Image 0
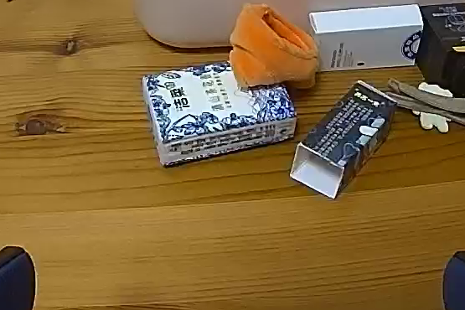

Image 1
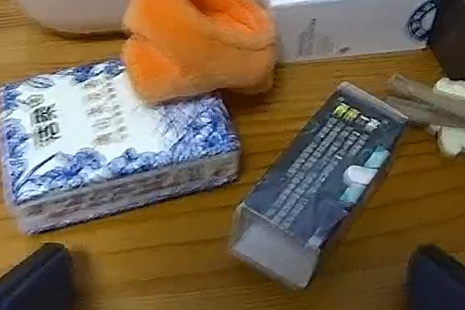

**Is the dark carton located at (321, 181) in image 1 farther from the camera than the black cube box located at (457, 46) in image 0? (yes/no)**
no

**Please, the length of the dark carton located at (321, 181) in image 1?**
5.8 centimeters

